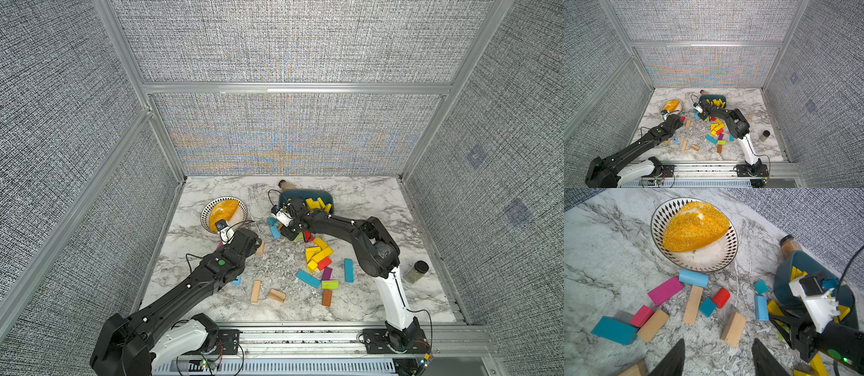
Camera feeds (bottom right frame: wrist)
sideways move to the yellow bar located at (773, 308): Right 6 inches.
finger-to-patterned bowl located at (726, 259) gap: 8 inches.
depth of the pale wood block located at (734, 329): 8 inches.
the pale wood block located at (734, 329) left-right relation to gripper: Right.
